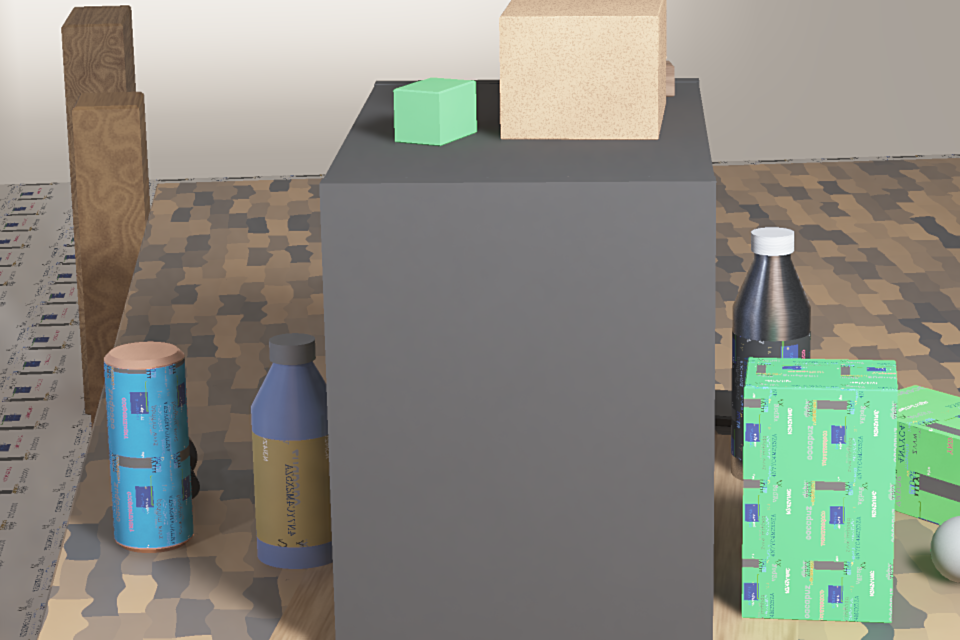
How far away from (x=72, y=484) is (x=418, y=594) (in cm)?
256.6

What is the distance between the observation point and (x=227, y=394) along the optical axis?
202.1 cm

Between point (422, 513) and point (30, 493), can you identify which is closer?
point (422, 513)

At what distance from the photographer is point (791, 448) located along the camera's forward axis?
151.0cm

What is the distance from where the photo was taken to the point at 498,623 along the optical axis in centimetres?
148.6

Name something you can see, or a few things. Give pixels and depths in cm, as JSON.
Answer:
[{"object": "box", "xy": [819, 489], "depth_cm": 151.5}, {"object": "bottle", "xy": [292, 458], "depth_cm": 161.9}]

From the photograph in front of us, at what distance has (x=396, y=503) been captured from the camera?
57.86 inches

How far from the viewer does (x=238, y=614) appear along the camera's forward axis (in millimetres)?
1566

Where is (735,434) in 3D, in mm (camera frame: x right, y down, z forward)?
(183, 82, 1792)

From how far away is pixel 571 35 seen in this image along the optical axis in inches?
59.65

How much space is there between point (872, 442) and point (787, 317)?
0.261 m

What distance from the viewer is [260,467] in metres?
1.632

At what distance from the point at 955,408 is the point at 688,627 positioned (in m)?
0.346

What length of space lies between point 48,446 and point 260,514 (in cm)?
258.7

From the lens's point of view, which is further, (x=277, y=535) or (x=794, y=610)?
(x=277, y=535)

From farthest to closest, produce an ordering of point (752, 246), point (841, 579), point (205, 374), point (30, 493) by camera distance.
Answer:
1. point (30, 493)
2. point (205, 374)
3. point (752, 246)
4. point (841, 579)

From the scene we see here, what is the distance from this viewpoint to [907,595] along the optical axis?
1.576 metres

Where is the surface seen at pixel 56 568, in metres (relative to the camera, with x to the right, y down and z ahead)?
(-0.279, 0.164, 1.651)
